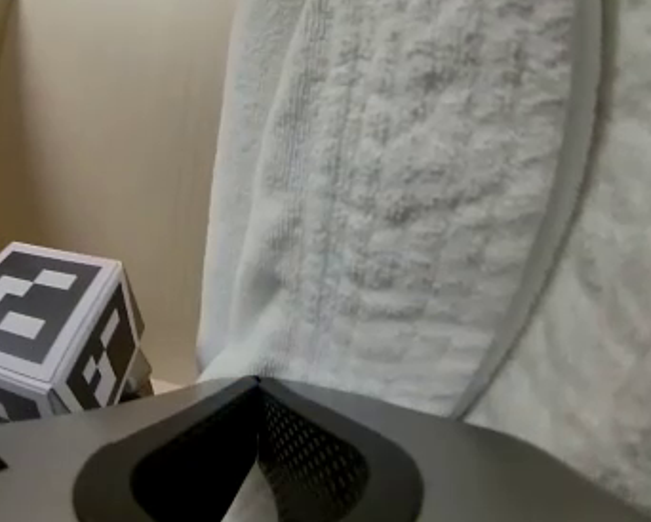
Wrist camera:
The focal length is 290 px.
Tell me if the surface at 92,183 is farther away than the surface at 109,437. Answer yes or no. yes
Tell me if the surface at 126,364 is farther away than the surface at 176,149. Answer yes or no. no
Tell me if the surface at 69,465 is farther away than the surface at 94,39. Answer yes or no. no
If I'm looking through this camera, how far away is the surface at 42,20 (inches)? 7.0
How far does the surface at 126,364 sit from the surface at 69,465 (inches)? 3.4
